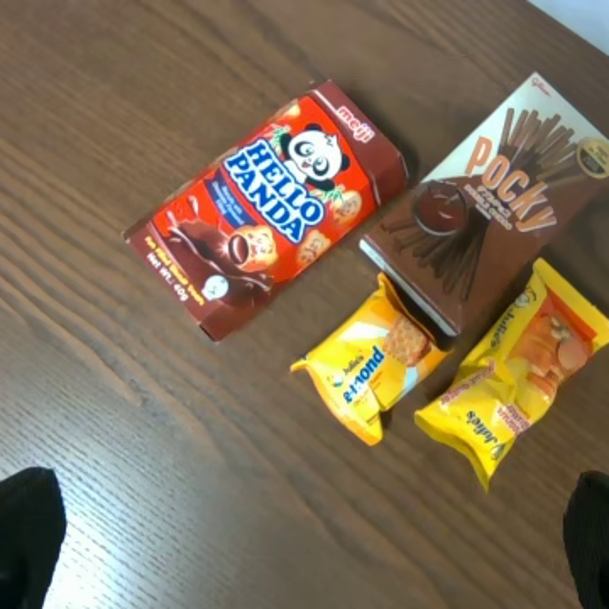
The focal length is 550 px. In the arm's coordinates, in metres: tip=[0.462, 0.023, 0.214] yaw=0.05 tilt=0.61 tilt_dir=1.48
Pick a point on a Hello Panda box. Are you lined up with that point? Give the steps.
Hello Panda box: at (269, 205)
Where the gripper would land, going straight down: (270, 419)
Offset right in the image ≈ -0.003 m
Offset up in the image ≈ 0.111 m
Image right, in the arm's axes = (cos(yaw), sin(yaw)) = (cos(0.05), sin(0.05)) = (0.999, 0.050)
Image up, in the arm's axes = (-sin(yaw), cos(yaw)) = (-0.050, 0.999)
Move = offset right × image right + offset up × image up = -0.003 × (0.999, 0.050) + 0.111 × (-0.050, 0.999) = (-0.009, 0.111) m
Target = tip + move = (0.462, 0.023) + (-0.009, 0.111) = (0.453, 0.134) m
Distance to move = √((-0.009)² + 0.111²) = 0.111 m
Lined up (within 0.02 m)? 0.111 ≥ 0.02, so no
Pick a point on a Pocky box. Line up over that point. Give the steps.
Pocky box: at (493, 203)
Where the gripper would land, going straight down: (270, 419)
Offset right in the image ≈ 0.121 m
Offset up in the image ≈ 0.121 m
Image right, in the arm's axes = (cos(yaw), sin(yaw)) = (cos(0.05), sin(0.05)) = (0.999, 0.050)
Image up, in the arm's axes = (-sin(yaw), cos(yaw)) = (-0.050, 0.999)
Move = offset right × image right + offset up × image up = 0.121 × (0.999, 0.050) + 0.121 × (-0.050, 0.999) = (0.115, 0.127) m
Target = tip + move = (0.462, 0.023) + (0.115, 0.127) = (0.577, 0.150) m
Distance to move = √(0.115² + 0.127²) = 0.171 m
Lined up before the move (within 0.02 m)? 0.171 ≥ 0.02, so no
